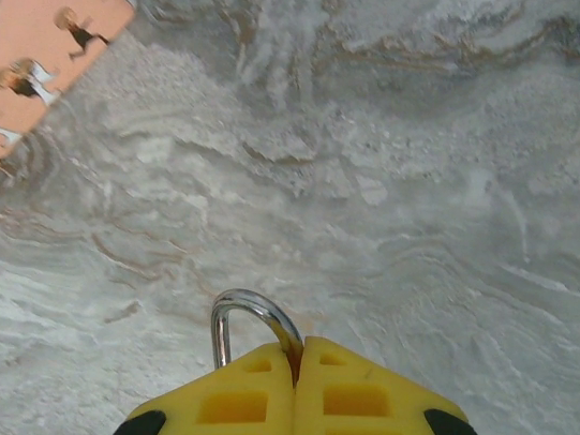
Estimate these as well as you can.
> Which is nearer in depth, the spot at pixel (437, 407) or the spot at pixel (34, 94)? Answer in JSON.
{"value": "spot at pixel (437, 407)"}
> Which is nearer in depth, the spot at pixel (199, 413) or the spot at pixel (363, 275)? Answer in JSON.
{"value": "spot at pixel (199, 413)"}
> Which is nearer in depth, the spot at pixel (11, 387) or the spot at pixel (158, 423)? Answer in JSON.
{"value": "spot at pixel (158, 423)"}
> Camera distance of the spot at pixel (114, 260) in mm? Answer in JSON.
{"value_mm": 234}
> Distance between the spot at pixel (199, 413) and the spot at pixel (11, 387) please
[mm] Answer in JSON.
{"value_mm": 241}
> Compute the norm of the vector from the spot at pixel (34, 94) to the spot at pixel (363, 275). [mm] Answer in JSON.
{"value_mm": 220}
